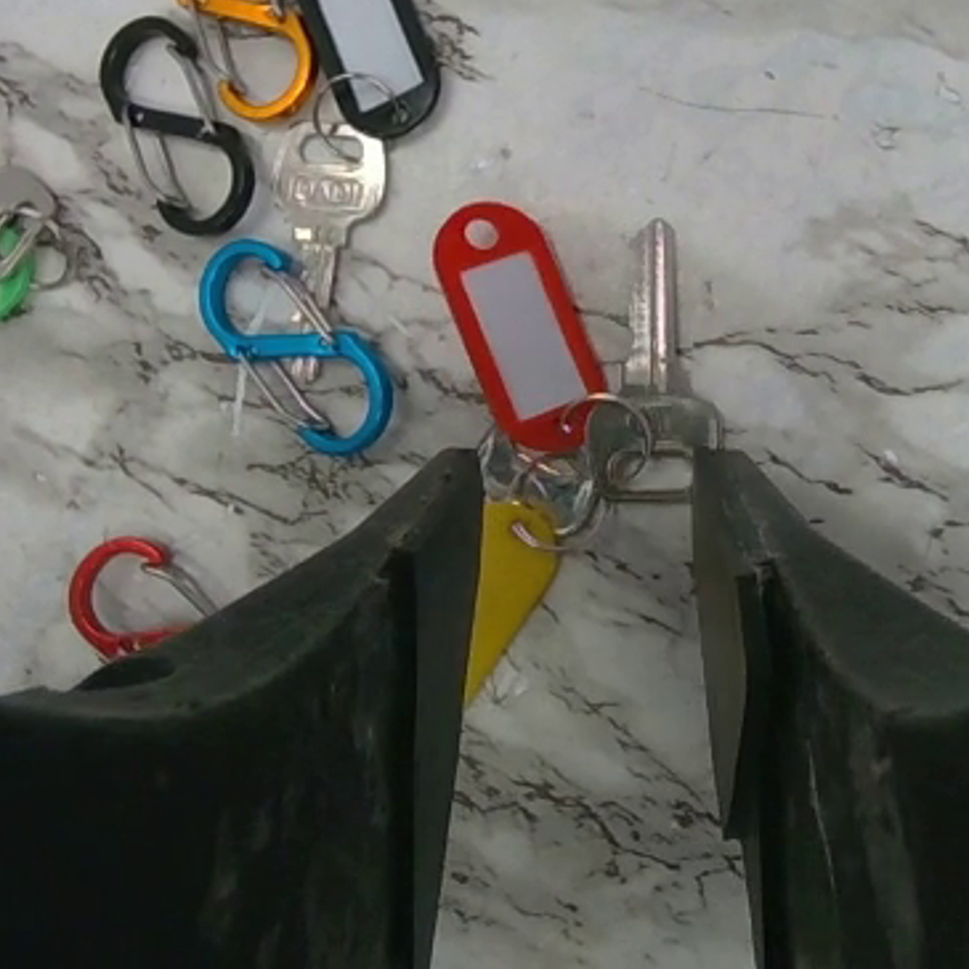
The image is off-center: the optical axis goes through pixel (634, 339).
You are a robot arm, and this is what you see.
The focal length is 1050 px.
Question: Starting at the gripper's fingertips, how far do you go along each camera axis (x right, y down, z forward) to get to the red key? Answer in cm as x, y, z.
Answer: (-1.9, -3.2, 4.8)

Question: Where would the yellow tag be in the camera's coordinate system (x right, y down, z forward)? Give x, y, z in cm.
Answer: (-2.1, 4.3, 19.3)

